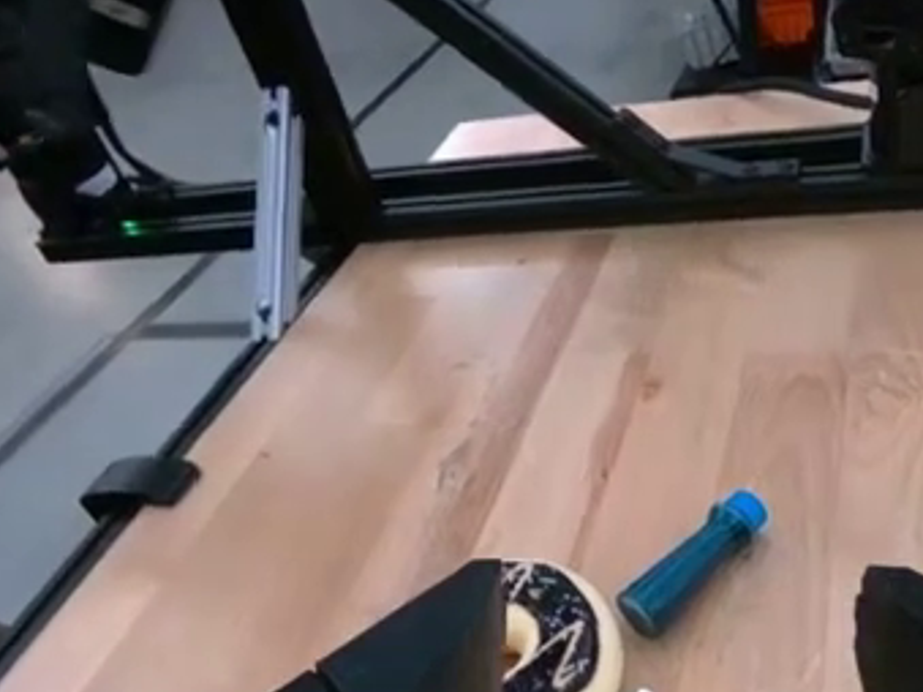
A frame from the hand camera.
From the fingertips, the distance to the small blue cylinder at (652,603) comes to 19.2 cm.
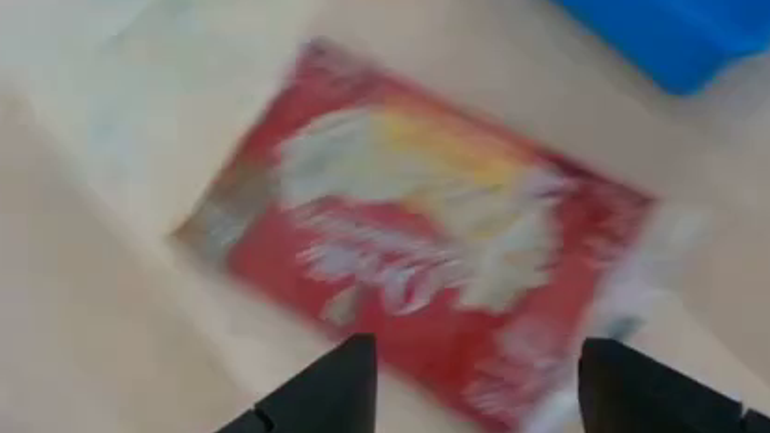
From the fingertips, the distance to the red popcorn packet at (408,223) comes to 11.3 cm.
